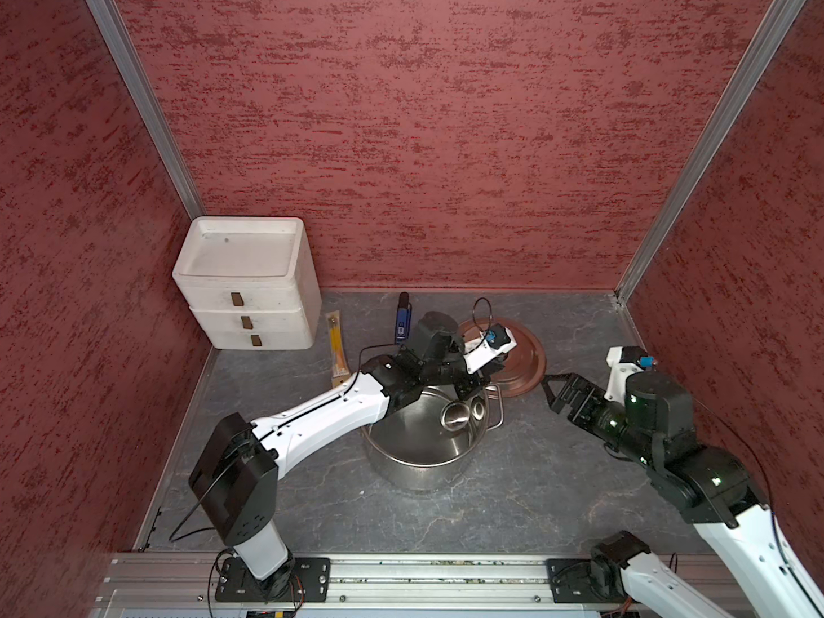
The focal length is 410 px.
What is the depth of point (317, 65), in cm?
79.6
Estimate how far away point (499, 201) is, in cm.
103.1
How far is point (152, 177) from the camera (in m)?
0.888
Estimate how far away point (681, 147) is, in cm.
93.0
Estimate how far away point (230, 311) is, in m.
0.975
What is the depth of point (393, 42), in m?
0.767
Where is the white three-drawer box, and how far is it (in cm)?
(247, 282), 91.4 cm
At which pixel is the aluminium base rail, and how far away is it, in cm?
(358, 582), 76.6 cm
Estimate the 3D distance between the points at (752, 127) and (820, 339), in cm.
44.2
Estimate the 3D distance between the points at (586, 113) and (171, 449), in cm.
119.9
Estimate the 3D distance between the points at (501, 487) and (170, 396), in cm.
78.2
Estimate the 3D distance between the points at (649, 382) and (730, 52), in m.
0.738
